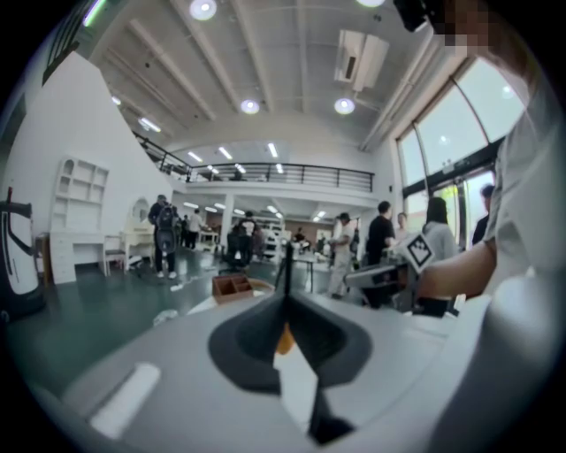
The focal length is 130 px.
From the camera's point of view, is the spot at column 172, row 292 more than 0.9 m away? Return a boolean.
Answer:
true
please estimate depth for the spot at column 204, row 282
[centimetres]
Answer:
220.8 cm
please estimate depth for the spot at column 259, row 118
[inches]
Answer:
185.4 in
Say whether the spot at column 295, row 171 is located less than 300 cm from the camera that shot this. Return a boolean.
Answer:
false
